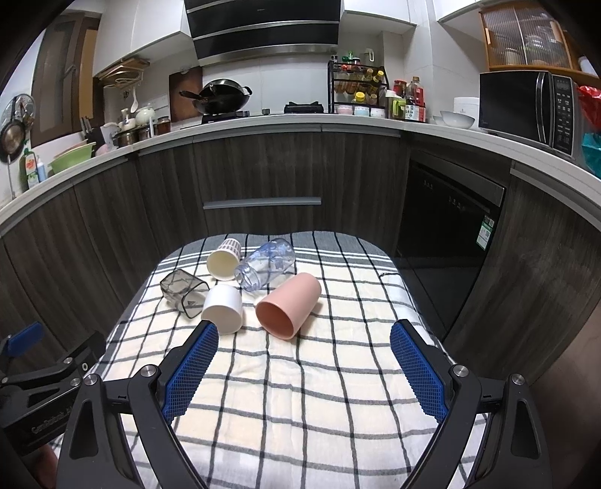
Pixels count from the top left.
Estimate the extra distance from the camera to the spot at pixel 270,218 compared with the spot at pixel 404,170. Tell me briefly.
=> The spot at pixel 270,218 is farther by 160 millimetres.
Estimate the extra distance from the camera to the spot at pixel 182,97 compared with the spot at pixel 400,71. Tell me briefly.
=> The spot at pixel 182,97 is farther by 168 millimetres.
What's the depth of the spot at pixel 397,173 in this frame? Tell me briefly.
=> The camera is 965 millimetres from the spot at pixel 397,173.
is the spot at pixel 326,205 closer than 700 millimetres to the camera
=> no
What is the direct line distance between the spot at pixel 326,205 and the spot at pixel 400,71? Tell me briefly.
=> It's about 1035 millimetres.
